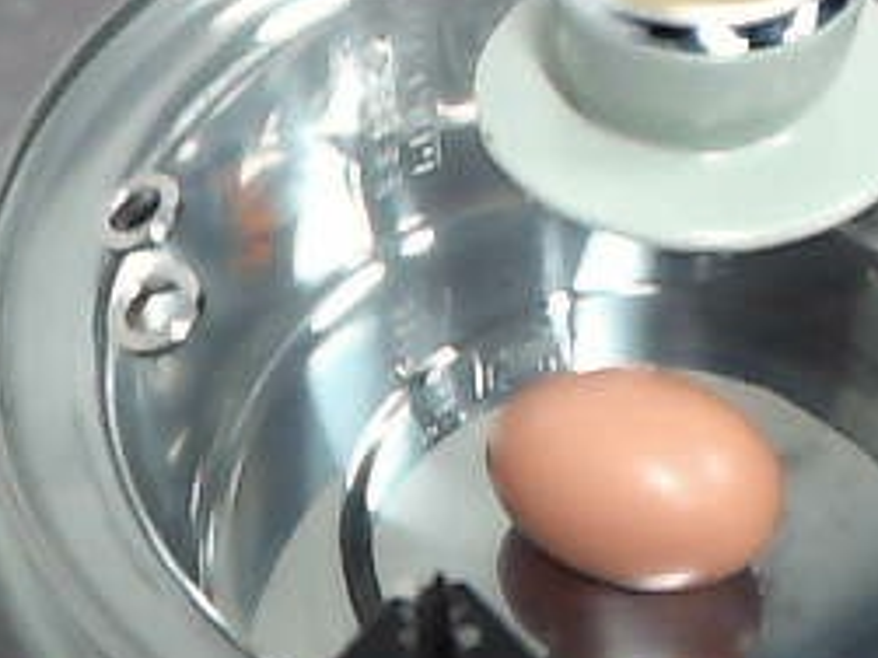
Question: Does the egg at (x=638, y=474) measure less than 0.1 m from side to side? Write 1 for yes and 0 for no.
Answer: 1

Question: how far away is the egg at (x=638, y=474) from the camera in this shot
Give it in m. Tell me briefly.
Answer: Depth: 0.298 m.

